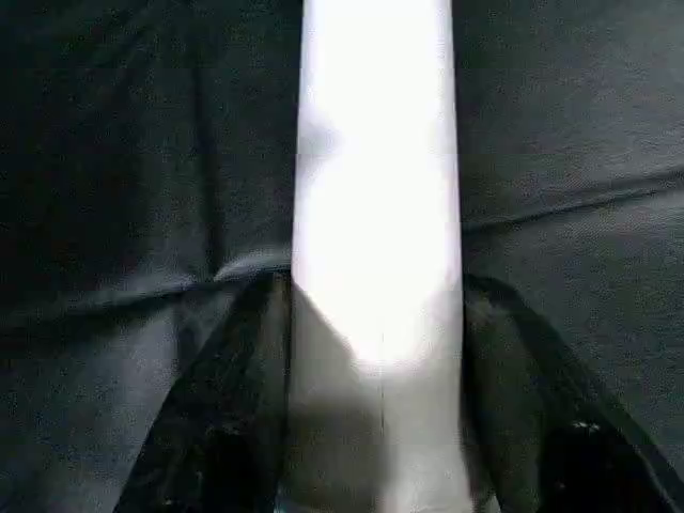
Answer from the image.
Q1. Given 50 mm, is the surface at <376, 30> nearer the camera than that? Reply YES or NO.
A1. NO

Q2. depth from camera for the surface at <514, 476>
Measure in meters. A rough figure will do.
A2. 0.07

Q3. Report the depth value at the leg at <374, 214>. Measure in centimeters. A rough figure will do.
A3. 9

